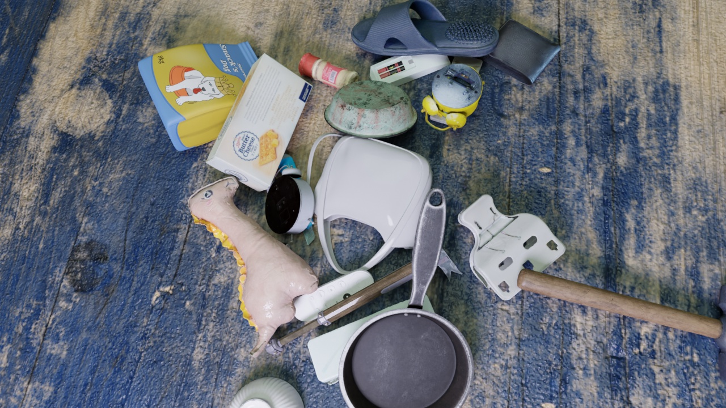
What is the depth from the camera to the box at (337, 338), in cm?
78.1
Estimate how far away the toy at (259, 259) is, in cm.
80.9
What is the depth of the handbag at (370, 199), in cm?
84.8
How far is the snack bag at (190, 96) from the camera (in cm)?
94.1
